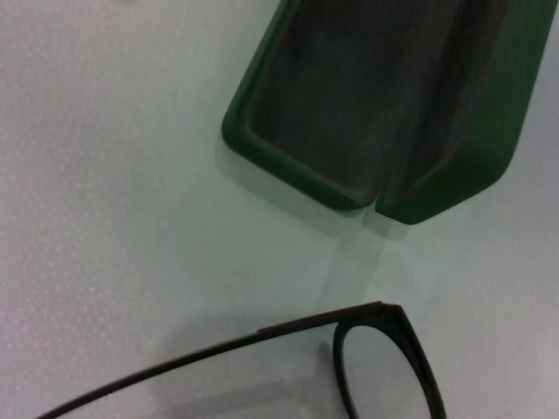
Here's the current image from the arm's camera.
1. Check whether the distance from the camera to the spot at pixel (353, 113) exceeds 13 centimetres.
Yes.
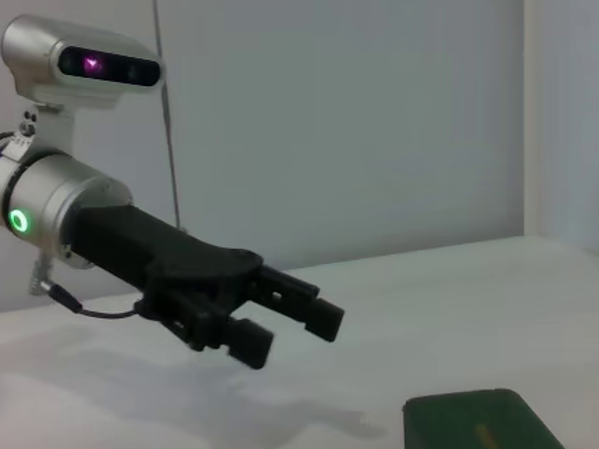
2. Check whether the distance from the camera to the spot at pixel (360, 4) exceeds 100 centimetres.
No.
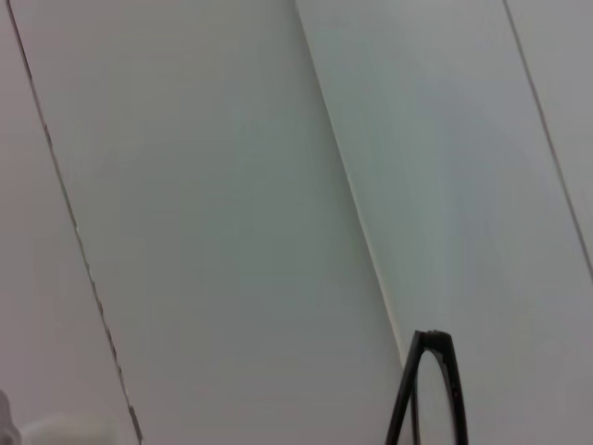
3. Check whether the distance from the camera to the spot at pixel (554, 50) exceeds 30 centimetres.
Yes.
